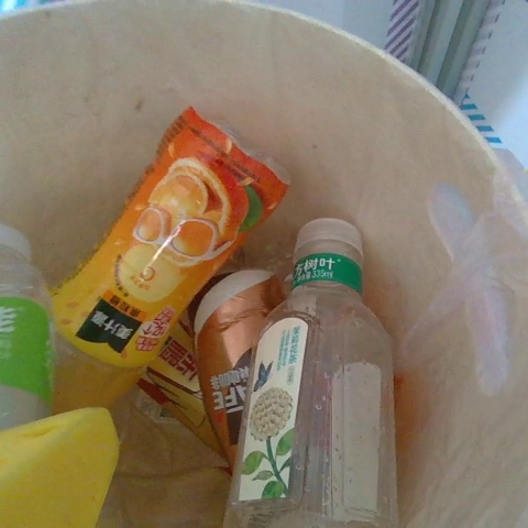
Scanning the image from left to right, is the green-label bottle located at (4, 330) passed before the orange bottle located at (153, 275)?
yes
Suppose you list the objects from nearest to farthest relative to the camera. Is the copper-brown bottle located at (235, 352) listed earlier than the green-label bottle located at (4, 330)?
no
Flicking between left and right images of a stereo camera here, which would appear to jump more: the copper-brown bottle located at (235, 352) or the green-label bottle located at (4, 330)?
the green-label bottle
After turning the printed photo 180 degrees, which side of the orange bottle located at (153, 275) is the green-label bottle located at (4, 330) on, left or right?
right
An arrow in the image starts at the thin plastic liner located at (494, 275) and ends at the copper-brown bottle located at (235, 352). Ignoring vertical movement, which way does it point, right or left?
left
To stop the thin plastic liner located at (494, 275) from being pushed sideways into the copper-brown bottle located at (235, 352), which side of the thin plastic liner located at (494, 275) should a stopper go on, left or right, as the camera sees it?
left
